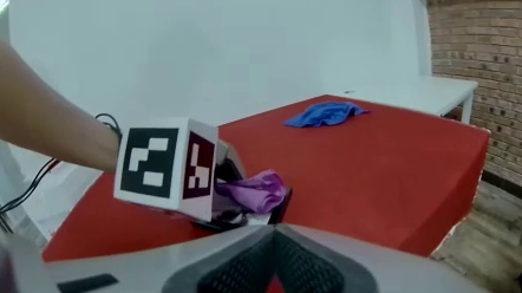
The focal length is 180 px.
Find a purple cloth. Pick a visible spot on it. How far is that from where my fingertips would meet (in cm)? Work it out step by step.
Where the fingertips would meet: pixel (259, 220), depth ≈ 10.7 cm
Purple cloth: pixel (261, 193), depth ≈ 26.1 cm
Forward = object depth − fingertip depth = 26.1 − 10.7 = 15.4 cm
Right of the fingertips ≈ -0.7 cm
Down from the fingertips ≈ 3.2 cm
Total distance = √(forward² + right² + down²) = √(15.4² + (-0.7)² + 3.2²) = 15.7 cm
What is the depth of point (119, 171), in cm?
11.9
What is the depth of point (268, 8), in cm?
77.8
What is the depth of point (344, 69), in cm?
102.5
